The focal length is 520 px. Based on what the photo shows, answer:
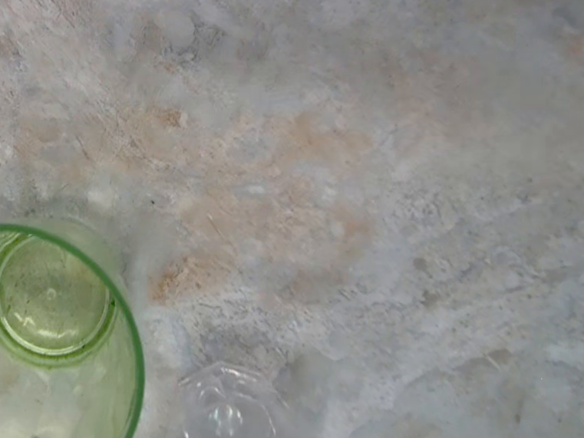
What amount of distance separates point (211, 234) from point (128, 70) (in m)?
0.070

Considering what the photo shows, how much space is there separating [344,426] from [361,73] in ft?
0.435

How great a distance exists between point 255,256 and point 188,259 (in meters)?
0.027

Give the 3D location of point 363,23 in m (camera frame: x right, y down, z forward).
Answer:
(0.025, -0.072, 0.216)

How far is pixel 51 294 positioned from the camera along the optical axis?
194mm

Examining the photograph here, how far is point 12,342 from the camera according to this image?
0.188m

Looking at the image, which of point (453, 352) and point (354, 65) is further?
point (453, 352)

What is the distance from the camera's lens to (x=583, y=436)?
0.259m

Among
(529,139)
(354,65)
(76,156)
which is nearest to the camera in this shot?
(76,156)

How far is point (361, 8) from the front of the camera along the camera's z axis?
0.704 feet

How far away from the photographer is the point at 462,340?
9.52 inches

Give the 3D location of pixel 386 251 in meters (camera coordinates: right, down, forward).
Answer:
(0.033, 0.011, 0.229)

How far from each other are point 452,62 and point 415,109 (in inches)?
0.84

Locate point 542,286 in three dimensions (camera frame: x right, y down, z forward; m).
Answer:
(0.090, 0.023, 0.247)

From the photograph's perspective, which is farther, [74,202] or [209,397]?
[209,397]

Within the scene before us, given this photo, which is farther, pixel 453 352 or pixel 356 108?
pixel 453 352

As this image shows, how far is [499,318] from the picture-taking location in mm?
244

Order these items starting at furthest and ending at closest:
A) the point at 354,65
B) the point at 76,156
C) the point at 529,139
the point at 529,139
the point at 354,65
the point at 76,156

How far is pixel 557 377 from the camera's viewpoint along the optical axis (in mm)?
253

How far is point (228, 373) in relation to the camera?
21.8cm

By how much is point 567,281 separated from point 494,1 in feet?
0.345

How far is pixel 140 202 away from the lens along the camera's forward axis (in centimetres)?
20.0

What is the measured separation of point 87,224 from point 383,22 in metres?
0.138
